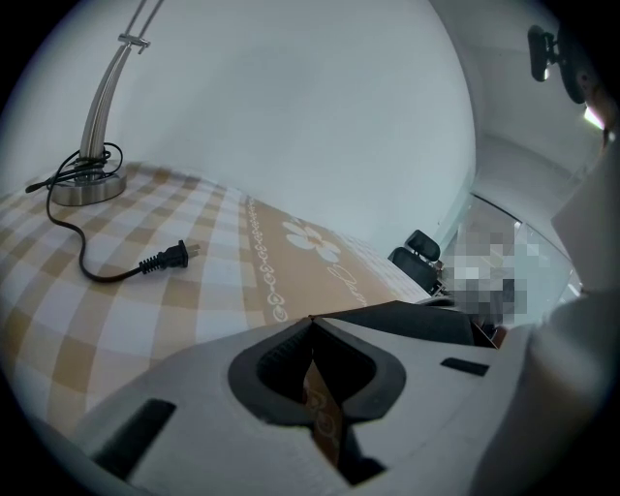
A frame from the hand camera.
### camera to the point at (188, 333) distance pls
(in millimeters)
Estimated at 79 millimeters.

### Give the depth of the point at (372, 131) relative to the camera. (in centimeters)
I'd estimate 43.7 centimeters.

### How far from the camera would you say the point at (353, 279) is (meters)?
The depth is 0.292 meters.

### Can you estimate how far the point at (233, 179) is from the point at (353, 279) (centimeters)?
Straight line: 40.2 centimeters.

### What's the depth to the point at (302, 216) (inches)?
Somewhere near 20.7 inches.

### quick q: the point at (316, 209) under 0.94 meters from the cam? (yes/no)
yes

